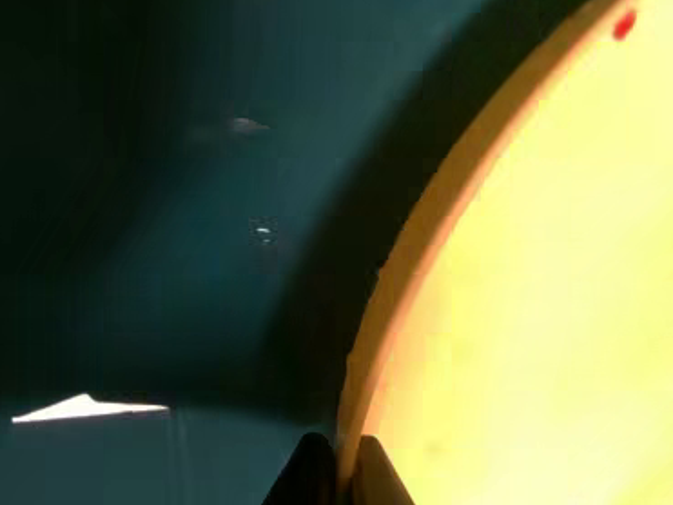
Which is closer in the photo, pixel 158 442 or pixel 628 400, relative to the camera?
pixel 158 442

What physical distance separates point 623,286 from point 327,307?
5.6 centimetres

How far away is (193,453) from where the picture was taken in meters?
0.10

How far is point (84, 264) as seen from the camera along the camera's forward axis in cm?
8.3

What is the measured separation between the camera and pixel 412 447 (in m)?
0.10

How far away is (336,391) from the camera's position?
10.4 centimetres

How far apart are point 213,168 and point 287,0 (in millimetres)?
24

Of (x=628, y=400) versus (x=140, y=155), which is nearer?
(x=140, y=155)

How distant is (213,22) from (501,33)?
0.132 ft

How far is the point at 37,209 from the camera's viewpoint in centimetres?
7.8

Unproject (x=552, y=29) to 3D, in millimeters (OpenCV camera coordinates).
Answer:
(31, -32, 85)

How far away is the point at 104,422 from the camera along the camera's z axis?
0.09 m

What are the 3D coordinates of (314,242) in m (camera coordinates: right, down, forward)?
(-0.003, -0.002, 0.092)

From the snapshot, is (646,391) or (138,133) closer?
(138,133)

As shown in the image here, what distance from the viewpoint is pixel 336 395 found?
104 mm

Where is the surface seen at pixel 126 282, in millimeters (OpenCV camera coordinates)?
(-30, 4, 85)

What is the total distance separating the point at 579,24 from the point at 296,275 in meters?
0.06

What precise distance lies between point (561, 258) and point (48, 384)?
0.09 metres

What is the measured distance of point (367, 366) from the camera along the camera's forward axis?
0.10 metres

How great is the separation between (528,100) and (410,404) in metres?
0.05

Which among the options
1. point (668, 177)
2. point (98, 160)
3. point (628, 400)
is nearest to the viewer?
point (98, 160)

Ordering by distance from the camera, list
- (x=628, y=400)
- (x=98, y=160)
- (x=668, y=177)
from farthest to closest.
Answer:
(x=628, y=400) > (x=668, y=177) > (x=98, y=160)

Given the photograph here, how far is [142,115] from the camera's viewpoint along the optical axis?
7.8 centimetres
